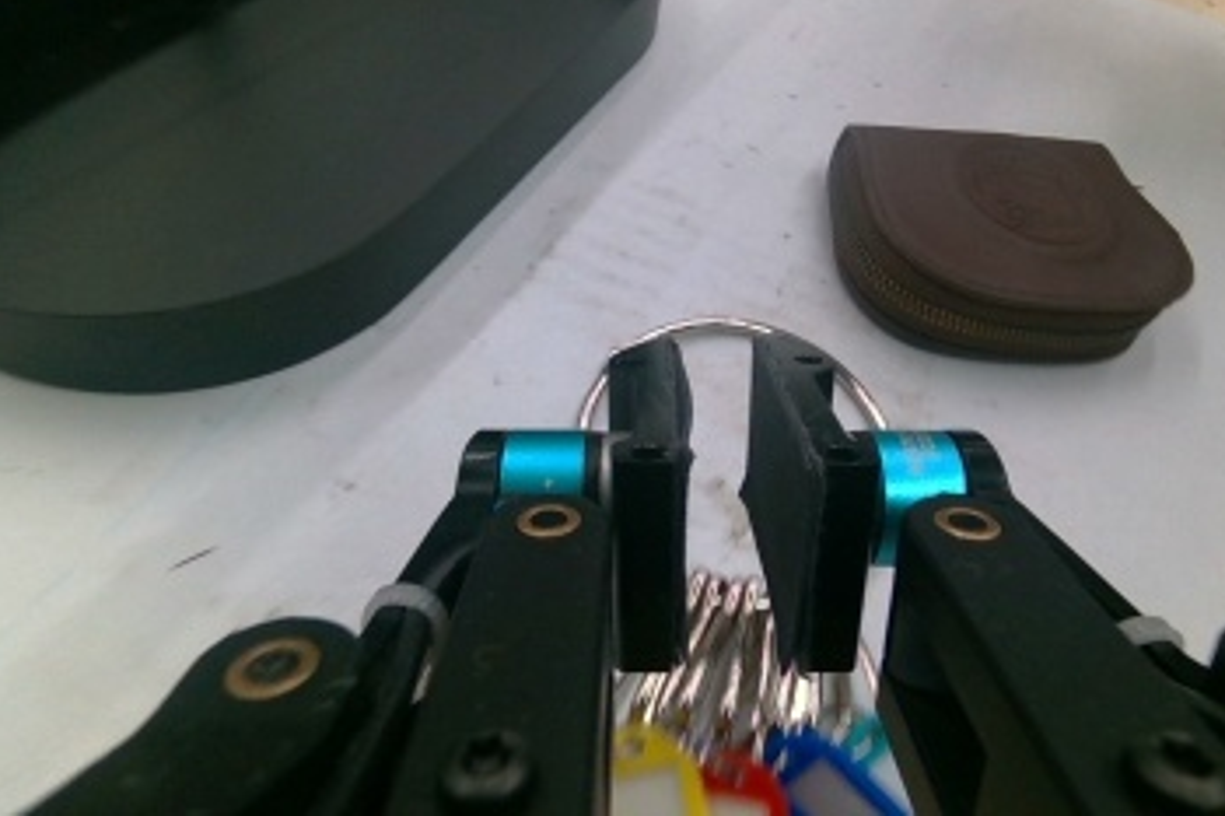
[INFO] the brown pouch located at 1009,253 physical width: 11.1 cm
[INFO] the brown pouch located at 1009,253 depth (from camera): 22.2 cm
